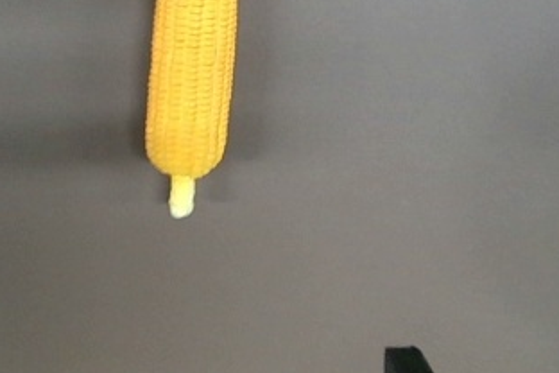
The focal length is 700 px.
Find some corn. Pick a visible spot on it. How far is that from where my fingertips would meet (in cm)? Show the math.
Where the fingertips would meet: at (182, 357), depth ≈ 16.4 cm
Corn: at (194, 22), depth ≈ 38.0 cm
Ahead = object depth - fingertip depth = 38.0 - 16.4 = 21.6 cm
Right of the fingertips ≈ -0.8 cm
Down from the fingertips ≈ -10.5 cm
Distance = √(ahead² + right² + down²) = √(21.6² + (-0.8)² + (-10.5)²) = 24.0 cm
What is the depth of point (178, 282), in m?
0.467
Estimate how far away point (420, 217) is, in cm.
45.3
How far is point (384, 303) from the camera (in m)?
0.472
